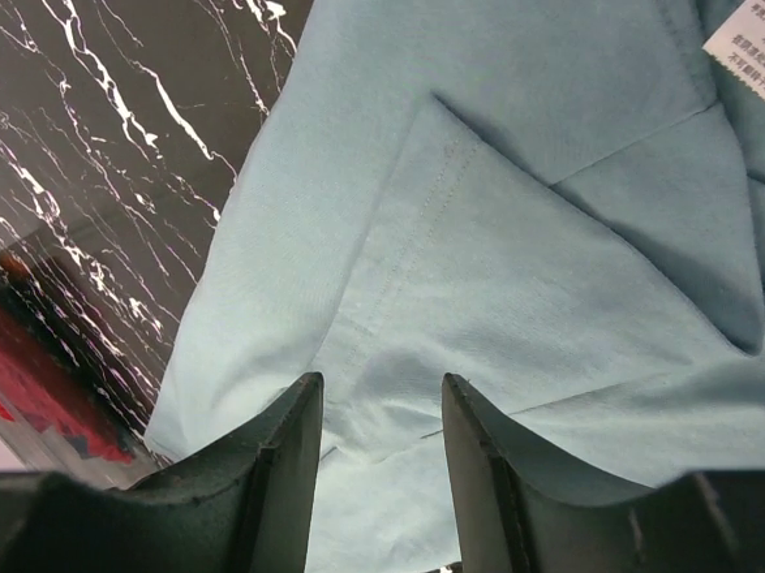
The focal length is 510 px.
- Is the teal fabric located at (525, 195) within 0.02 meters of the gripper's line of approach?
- No.
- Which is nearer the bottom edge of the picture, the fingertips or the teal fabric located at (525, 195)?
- The fingertips.
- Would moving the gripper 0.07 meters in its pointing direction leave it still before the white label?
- No.
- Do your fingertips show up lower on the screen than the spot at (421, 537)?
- No.
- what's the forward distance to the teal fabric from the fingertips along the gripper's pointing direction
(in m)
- Around 0.059 meters.
